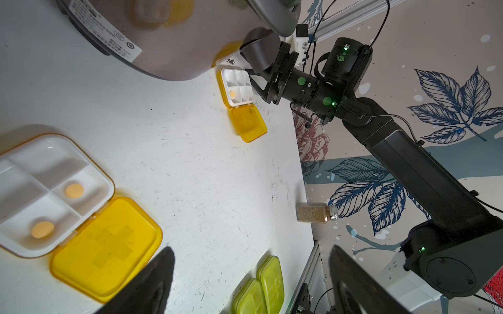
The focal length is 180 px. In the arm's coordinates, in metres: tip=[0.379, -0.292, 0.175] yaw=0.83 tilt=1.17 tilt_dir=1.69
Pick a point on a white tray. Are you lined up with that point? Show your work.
White tray: at (48, 164)
Where the gripper would land if it went straight down: (122, 235)
Offset right in the image: about -0.066 m
Offset up in the image: about 0.054 m
Image right, in the arm's axes = (cos(yaw), sin(yaw)) = (cos(0.83), sin(0.83)) = (0.675, 0.738)
Image up, in the arm's axes = (-sin(yaw), cos(yaw)) = (-0.738, 0.675)
Move = offset right * image right + offset up * image up = -0.066 * (0.675, 0.738) + 0.054 * (-0.738, 0.675) = (-0.084, -0.012) m
Target = tip + move = (0.379, -0.292) + (-0.084, -0.012) = (0.295, -0.304) m
Length of the move = sqrt((-0.084)^2 + (-0.012)^2) = 0.085 m
Lined up (within 0.02 m)? 0.085 >= 0.02, so no
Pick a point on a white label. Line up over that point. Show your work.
White label: at (95, 25)
Where the gripper would land if it went straight down: (122, 235)
Offset right in the image: about -0.069 m
Offset up in the image: about 0.155 m
Image right, in the arm's axes = (cos(yaw), sin(yaw)) = (cos(0.83), sin(0.83)) = (0.675, 0.738)
Image up, in the arm's axes = (-sin(yaw), cos(yaw)) = (-0.738, 0.675)
Move = offset right * image right + offset up * image up = -0.069 * (0.675, 0.738) + 0.155 * (-0.738, 0.675) = (-0.161, 0.054) m
Target = tip + move = (0.379, -0.292) + (-0.161, 0.054) = (0.218, -0.238) m
Length of the move = sqrt((-0.161)^2 + 0.054^2) = 0.170 m
Lined up already (within 0.02 m)? 0.170 >= 0.02, so no
